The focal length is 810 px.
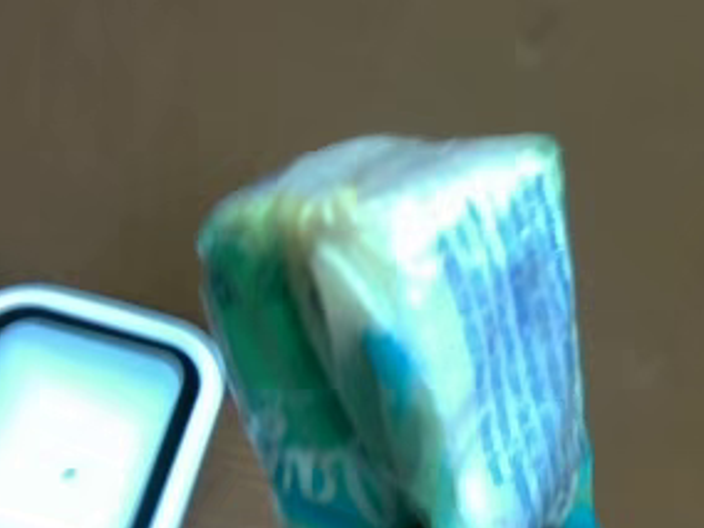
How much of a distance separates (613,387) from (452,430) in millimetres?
271

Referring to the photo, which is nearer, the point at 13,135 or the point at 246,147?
the point at 246,147

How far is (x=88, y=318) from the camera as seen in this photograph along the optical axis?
296mm

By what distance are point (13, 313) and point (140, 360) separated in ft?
0.14

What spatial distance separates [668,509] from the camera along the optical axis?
0.37 m

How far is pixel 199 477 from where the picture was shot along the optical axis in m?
0.36

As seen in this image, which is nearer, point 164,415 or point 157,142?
point 164,415

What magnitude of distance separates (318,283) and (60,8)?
0.26 meters

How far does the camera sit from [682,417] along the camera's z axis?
32.8cm

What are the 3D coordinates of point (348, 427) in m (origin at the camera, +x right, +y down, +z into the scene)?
(0.000, 0.018, 0.090)

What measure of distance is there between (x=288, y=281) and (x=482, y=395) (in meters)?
0.02

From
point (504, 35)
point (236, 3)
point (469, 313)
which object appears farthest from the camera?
point (236, 3)

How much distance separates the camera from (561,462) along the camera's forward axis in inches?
3.63

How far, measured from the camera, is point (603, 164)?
0.874 ft

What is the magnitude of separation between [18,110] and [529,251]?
296 mm

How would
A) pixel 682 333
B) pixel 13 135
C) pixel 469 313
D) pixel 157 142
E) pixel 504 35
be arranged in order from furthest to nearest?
pixel 13 135 → pixel 157 142 → pixel 682 333 → pixel 504 35 → pixel 469 313

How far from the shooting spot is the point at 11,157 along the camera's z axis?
14.17 inches

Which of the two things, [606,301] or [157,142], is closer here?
[606,301]

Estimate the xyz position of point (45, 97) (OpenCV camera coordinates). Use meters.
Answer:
(-0.114, -0.063, 0.333)

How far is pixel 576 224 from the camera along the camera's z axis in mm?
284

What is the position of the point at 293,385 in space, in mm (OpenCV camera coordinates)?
(-6, 14, 93)

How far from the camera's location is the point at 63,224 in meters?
0.37
